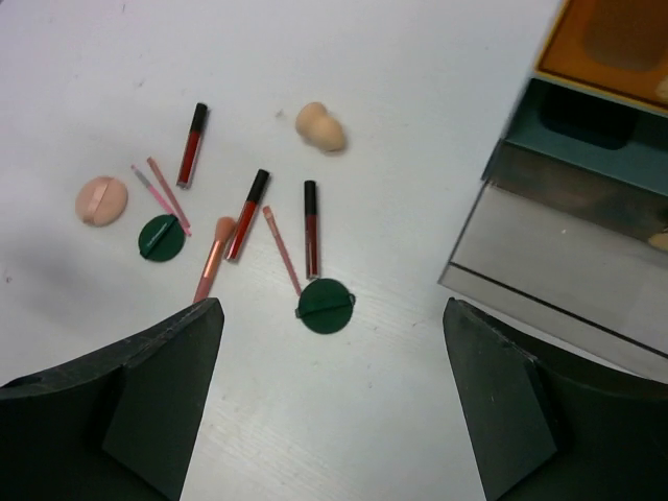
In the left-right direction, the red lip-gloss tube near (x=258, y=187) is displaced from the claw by 77 millimeters to the left.
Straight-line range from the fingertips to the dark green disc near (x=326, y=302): 245 millimeters.
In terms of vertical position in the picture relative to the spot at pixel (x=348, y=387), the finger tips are further up.
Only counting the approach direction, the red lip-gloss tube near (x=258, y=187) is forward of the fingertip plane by 248 millimeters.
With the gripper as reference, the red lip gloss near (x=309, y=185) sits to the left.
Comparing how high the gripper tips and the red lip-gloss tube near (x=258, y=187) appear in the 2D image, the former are lower.
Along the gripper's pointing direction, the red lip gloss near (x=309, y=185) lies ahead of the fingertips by 244 millimeters.
